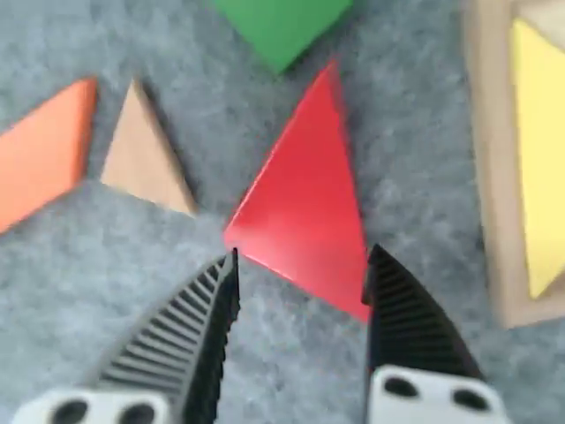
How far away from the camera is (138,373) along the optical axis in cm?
7.9

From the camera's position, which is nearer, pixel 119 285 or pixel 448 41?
pixel 448 41

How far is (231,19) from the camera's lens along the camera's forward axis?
0.118 metres

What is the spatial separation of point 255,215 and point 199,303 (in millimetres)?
48

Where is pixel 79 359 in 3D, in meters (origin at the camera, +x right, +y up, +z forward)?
(-0.084, -0.060, 0.165)

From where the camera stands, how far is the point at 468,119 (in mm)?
135

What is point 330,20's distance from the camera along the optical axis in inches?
4.63

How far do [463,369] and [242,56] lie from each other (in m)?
0.108

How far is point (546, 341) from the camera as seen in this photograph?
0.527ft

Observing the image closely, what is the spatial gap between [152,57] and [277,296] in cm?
9.6

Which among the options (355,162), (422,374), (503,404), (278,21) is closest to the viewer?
(422,374)

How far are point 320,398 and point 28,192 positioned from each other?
13.8 centimetres

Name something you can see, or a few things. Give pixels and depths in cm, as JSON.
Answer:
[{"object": "tan wooden triangle", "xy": [140, 155], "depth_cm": 13.1}, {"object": "square wooden tray", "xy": [490, 159], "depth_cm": 12.9}, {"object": "orange parallelogram", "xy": [45, 155], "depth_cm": 13.2}, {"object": "large yellow triangle", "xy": [538, 150], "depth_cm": 12.8}]

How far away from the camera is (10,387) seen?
17.0 cm

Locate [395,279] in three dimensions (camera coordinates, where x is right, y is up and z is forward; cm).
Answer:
(3.1, -1.8, 11.0)

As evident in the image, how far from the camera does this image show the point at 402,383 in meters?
0.075

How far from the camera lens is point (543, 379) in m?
0.166

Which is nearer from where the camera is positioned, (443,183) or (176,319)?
(176,319)
